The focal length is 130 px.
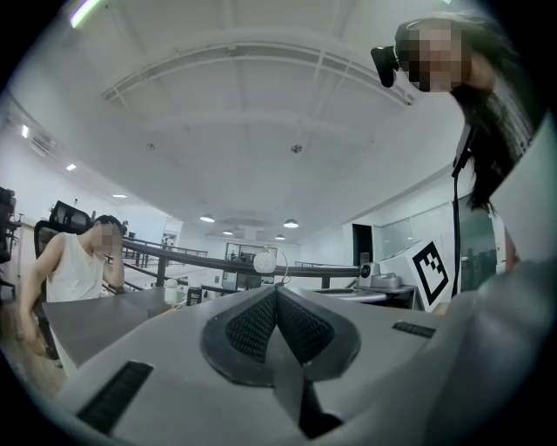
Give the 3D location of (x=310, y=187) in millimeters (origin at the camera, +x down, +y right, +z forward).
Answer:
(-1151, 1066, 4101)

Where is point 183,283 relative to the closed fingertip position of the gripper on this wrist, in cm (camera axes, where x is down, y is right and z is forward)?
(44.0, -77.7, 77.3)

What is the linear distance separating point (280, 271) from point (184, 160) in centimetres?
413.5

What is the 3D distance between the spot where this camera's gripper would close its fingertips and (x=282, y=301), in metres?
0.02

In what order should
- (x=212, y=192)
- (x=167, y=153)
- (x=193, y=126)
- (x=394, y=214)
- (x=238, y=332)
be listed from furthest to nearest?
(x=212, y=192) → (x=394, y=214) → (x=167, y=153) → (x=193, y=126) → (x=238, y=332)

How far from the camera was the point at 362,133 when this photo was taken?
2.18 meters

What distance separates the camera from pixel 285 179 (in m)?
3.83

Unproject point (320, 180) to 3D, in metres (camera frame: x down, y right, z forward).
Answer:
(-1.295, 1.320, 3.785)

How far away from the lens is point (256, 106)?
76.51 inches

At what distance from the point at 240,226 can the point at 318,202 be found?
3884 mm

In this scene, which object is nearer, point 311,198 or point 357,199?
point 357,199

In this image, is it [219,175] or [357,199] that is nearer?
[357,199]

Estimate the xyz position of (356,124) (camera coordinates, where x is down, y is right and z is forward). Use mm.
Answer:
(-1985, 1581, 2023)

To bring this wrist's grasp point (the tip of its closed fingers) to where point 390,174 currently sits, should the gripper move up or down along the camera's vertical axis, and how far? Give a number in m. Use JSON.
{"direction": "up", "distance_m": 1.001}

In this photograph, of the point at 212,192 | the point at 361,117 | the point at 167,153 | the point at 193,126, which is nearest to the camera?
the point at 361,117

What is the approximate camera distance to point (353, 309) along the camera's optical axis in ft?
0.21

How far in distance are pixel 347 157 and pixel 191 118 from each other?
370.0cm

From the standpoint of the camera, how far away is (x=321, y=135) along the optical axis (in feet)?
7.99

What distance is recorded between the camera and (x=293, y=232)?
6.24 m

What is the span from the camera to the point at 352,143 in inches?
97.30

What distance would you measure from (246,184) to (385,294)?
4.36 metres

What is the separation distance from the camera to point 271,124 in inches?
90.15

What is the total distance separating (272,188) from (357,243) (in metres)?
3.30

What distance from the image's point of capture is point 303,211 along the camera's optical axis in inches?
211.45

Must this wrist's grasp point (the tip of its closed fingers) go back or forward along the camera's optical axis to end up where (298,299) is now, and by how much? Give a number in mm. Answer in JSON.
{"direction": "back", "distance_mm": 26}

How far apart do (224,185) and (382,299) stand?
4715mm

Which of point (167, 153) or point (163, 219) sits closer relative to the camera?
point (167, 153)
